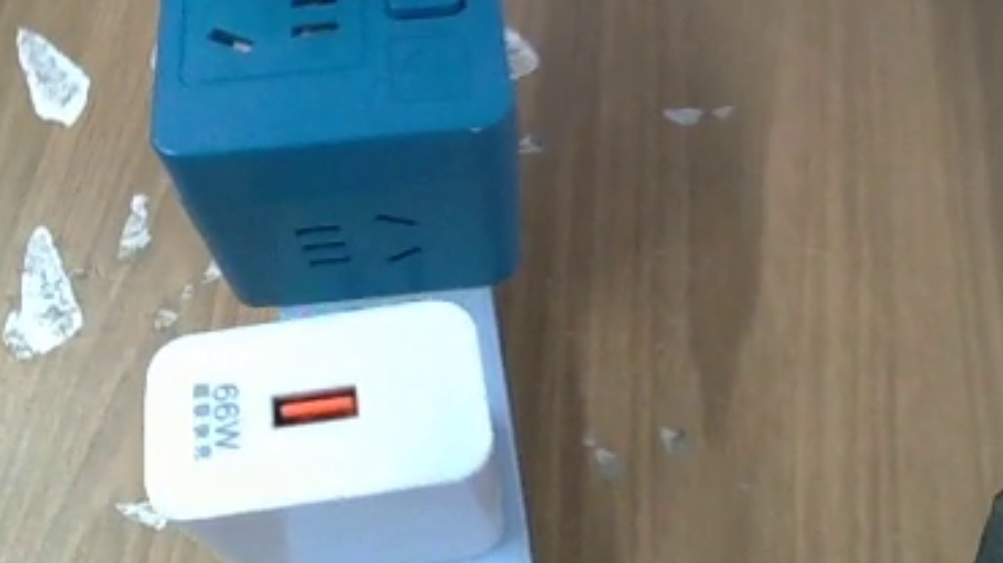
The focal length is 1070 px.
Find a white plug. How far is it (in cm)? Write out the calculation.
Pixel: (322, 444)
Edges: (144, 474), (490, 422)
Span in the image = √((490 − 144)² + (474 − 422)²) = 350 px
Real span ≈ 5.0 cm
Distance from the camera = focal length × real span / span in the image = 1070 × 5.0 / 350 = 15.3 cm
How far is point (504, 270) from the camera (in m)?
0.21
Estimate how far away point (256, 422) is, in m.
0.15
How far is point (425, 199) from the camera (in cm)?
18.4
